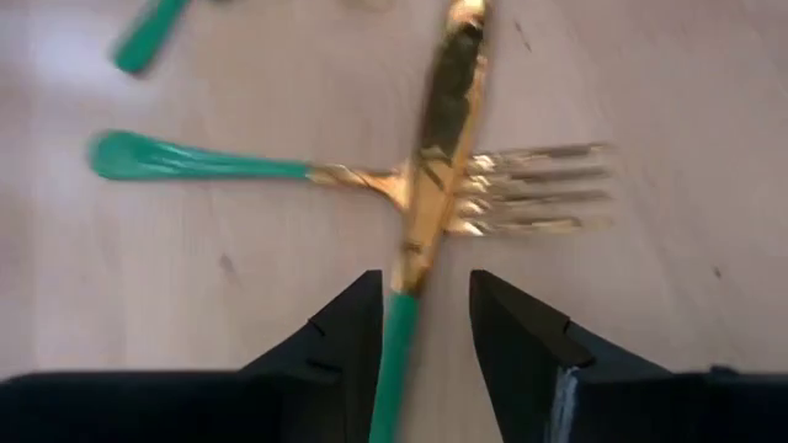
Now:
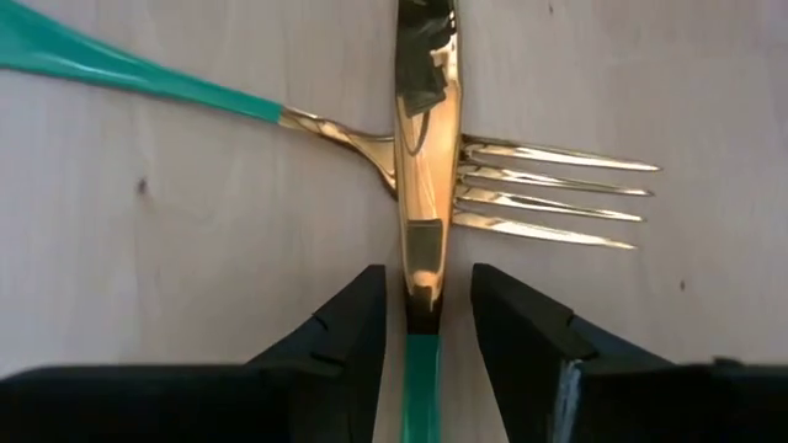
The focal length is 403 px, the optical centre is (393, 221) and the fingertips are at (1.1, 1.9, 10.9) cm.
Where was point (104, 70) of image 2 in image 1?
[185, 168]
